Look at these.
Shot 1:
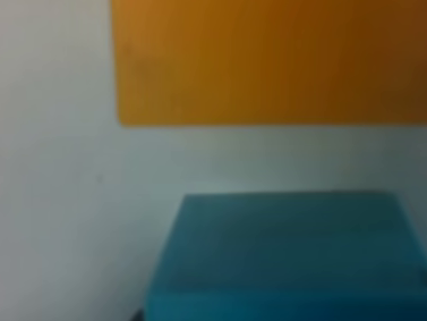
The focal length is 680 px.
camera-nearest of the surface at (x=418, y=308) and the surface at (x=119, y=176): The surface at (x=418, y=308)
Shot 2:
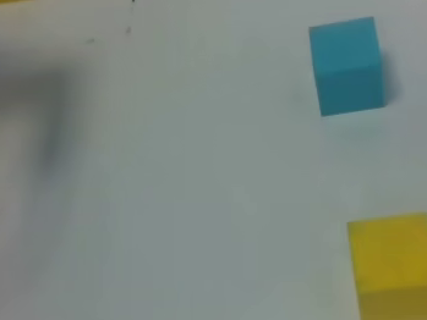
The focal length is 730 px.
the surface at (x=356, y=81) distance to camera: 44 centimetres
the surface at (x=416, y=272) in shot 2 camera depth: 35 centimetres
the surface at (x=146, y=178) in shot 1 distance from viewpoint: 12 centimetres
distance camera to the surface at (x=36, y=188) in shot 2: 47 centimetres
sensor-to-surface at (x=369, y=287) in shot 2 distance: 35 centimetres
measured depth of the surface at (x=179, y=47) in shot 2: 53 centimetres
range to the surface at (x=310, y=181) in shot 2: 43 centimetres
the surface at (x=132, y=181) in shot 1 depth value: 12 centimetres
